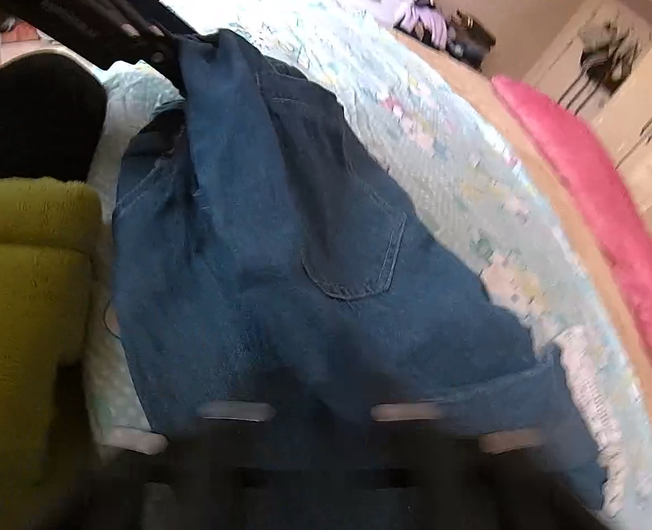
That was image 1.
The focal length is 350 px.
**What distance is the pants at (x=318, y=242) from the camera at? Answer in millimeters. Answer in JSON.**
{"answer_mm": 163}

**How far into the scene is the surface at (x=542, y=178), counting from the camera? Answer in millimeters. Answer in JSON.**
{"answer_mm": 654}

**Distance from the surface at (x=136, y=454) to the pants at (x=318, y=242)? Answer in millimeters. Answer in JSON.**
{"answer_mm": 122}

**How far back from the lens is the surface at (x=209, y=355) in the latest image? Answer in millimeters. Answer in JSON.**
{"answer_mm": 126}

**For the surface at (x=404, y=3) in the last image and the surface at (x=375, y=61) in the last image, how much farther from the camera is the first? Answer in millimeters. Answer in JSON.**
{"answer_mm": 878}

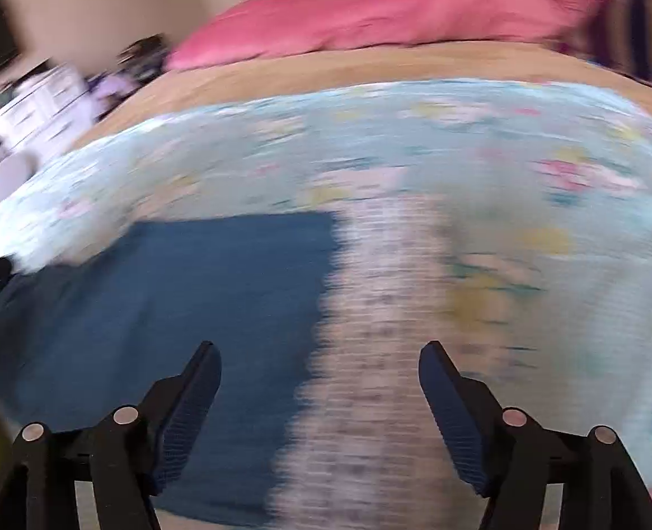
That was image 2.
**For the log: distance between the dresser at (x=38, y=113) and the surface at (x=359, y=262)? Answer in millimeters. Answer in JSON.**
{"answer_mm": 1932}

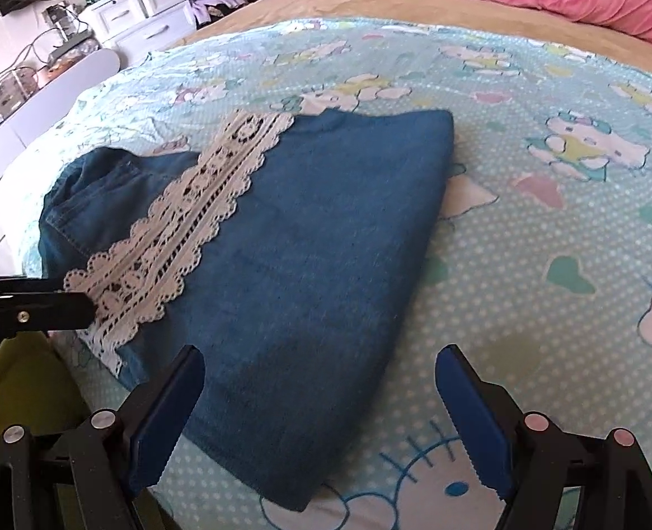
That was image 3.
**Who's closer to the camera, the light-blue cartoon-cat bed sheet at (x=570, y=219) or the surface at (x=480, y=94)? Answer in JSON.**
{"answer": "light-blue cartoon-cat bed sheet at (x=570, y=219)"}

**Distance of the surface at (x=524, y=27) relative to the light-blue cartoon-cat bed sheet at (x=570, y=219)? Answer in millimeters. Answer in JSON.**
{"answer_mm": 467}

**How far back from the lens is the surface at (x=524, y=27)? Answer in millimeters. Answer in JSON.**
{"answer_mm": 393}

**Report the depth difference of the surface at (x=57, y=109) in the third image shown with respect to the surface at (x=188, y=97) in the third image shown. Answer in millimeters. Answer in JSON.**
{"answer_mm": 620}

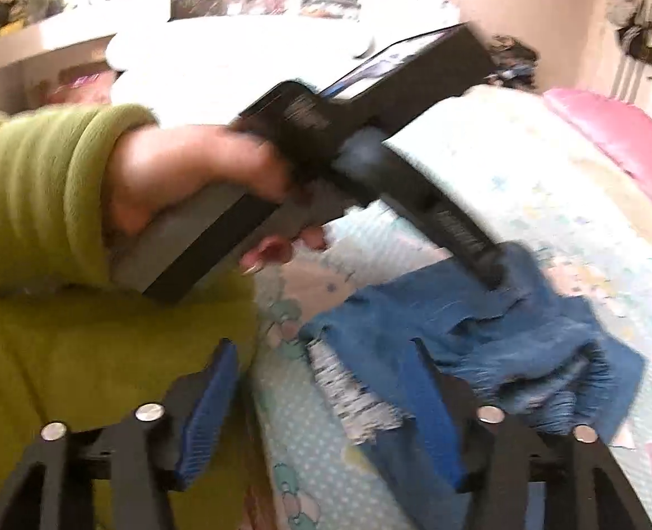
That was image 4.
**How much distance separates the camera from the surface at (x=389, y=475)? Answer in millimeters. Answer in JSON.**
{"answer_mm": 177}

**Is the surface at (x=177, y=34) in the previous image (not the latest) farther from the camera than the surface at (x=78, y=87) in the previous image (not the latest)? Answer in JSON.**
{"answer": true}

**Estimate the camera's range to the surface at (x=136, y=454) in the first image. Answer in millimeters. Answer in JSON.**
{"answer_mm": 61}

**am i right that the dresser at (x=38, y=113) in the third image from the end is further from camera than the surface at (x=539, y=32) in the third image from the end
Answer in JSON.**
{"answer": true}

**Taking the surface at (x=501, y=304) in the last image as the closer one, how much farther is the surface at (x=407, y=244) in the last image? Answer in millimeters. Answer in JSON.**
{"answer_mm": 104}

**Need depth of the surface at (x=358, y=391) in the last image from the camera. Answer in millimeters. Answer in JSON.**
{"answer_mm": 226}

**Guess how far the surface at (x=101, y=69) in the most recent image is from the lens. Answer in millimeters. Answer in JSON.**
{"answer_mm": 1274}

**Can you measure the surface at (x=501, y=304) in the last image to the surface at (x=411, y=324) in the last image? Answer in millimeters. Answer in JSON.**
{"answer_mm": 73}

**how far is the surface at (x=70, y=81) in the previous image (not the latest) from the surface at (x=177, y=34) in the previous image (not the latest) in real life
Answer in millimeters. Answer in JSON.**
{"answer_mm": 627}

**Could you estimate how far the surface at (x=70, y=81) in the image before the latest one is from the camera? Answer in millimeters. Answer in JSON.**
{"answer_mm": 1045}

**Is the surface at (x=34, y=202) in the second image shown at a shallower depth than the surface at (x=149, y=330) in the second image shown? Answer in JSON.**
{"answer": false}

